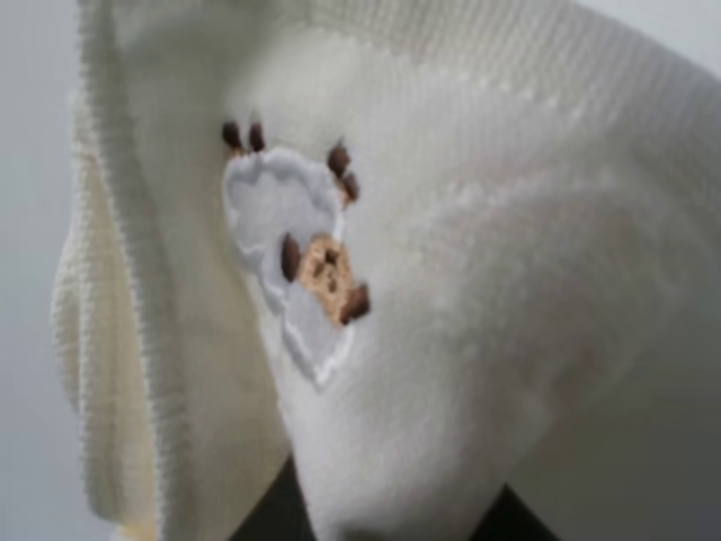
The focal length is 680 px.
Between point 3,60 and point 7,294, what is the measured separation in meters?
0.123

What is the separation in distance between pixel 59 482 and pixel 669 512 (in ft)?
0.954

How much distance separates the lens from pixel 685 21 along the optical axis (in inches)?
6.49

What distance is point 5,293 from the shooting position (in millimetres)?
374

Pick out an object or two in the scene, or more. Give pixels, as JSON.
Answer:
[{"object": "towel", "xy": [473, 283]}]

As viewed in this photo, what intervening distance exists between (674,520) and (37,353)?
30.6cm

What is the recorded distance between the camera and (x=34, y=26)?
342 mm

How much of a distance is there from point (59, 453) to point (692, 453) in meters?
0.295

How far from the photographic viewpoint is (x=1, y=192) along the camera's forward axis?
0.370 metres

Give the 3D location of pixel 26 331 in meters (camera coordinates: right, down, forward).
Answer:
(-0.176, 0.031, 0.362)

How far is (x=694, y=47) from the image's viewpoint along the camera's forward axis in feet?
0.538

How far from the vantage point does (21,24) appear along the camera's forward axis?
34.9cm

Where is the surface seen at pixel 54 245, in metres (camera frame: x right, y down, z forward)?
(-0.152, -0.014, 0.342)

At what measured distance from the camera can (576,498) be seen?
7.19 inches

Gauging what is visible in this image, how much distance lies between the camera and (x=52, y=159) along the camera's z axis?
33.8 cm
